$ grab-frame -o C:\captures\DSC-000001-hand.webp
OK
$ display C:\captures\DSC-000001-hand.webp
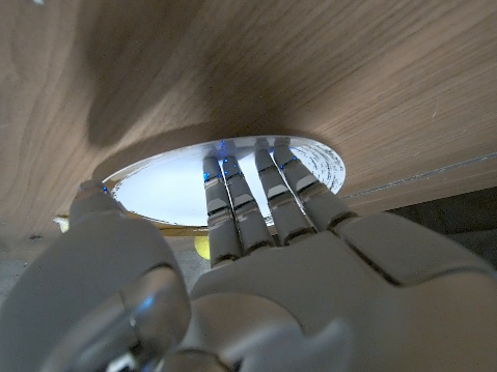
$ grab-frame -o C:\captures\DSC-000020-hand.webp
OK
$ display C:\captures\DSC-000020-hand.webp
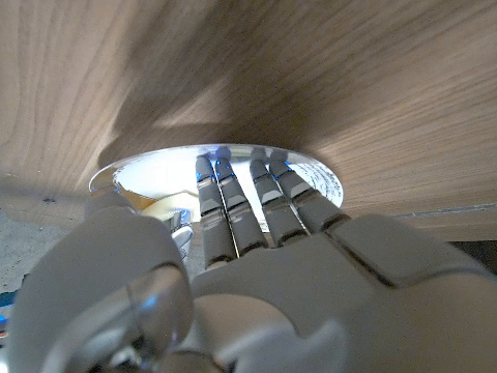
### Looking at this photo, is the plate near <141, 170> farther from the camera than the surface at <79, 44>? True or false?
true

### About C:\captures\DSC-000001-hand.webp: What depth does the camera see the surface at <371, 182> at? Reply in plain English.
Close to 26.2 centimetres.

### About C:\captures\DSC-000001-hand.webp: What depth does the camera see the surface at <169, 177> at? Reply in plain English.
The depth is 17.1 centimetres.

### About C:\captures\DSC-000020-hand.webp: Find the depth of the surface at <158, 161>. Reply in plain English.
I'd estimate 15.5 centimetres.

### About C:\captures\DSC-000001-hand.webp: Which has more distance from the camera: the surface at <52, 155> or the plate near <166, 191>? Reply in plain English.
I think the plate near <166, 191>.

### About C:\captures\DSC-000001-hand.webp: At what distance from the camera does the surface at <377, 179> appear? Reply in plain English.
Estimated at 25.5 centimetres.

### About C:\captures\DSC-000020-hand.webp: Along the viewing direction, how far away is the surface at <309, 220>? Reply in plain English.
The camera is 9.6 centimetres from the surface at <309, 220>.

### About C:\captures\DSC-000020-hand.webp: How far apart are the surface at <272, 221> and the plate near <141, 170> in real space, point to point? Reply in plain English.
Approximately 11.2 centimetres.

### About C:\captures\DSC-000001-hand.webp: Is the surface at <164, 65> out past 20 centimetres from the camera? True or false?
false

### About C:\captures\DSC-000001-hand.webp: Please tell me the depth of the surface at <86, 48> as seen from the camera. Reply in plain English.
The depth is 8.3 centimetres.

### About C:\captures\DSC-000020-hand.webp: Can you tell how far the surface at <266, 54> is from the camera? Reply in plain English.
9.4 centimetres.

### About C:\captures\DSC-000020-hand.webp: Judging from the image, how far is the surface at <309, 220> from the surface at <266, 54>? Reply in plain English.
6.3 centimetres or so.

